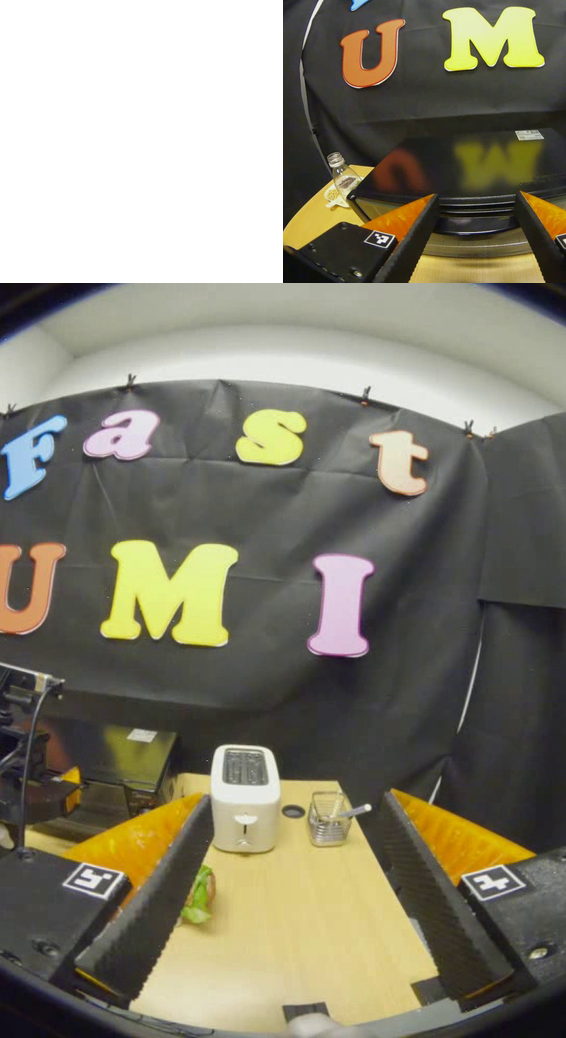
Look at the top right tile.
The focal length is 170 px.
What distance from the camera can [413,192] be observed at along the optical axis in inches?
6.62

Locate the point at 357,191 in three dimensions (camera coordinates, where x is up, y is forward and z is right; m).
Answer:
(-0.068, 0.188, -0.087)

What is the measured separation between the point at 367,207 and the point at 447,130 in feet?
1.338

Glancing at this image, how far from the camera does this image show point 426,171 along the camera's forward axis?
0.205 m

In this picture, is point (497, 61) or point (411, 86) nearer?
point (497, 61)

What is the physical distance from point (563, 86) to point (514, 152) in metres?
0.415

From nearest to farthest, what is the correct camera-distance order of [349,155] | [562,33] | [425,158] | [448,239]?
[448,239]
[425,158]
[562,33]
[349,155]

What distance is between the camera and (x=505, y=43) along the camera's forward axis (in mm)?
402

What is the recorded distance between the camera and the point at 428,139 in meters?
0.306

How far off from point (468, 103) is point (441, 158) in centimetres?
32.5

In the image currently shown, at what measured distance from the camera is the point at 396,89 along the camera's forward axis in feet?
1.809

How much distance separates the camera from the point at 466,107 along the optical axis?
49.5cm

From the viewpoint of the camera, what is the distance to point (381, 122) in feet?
1.982

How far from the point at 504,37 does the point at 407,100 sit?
403 millimetres

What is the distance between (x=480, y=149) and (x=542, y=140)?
99 millimetres

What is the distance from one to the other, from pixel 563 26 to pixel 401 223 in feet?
2.425

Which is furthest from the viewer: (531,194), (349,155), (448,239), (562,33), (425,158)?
(349,155)

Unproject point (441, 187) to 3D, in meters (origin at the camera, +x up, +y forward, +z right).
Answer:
(-0.054, 0.167, 0.015)

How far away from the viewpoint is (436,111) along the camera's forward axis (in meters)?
0.530

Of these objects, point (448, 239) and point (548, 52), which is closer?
point (448, 239)

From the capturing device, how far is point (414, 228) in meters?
0.097

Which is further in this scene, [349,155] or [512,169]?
[349,155]

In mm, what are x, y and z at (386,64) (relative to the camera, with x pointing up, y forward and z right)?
(298, 537, -158)
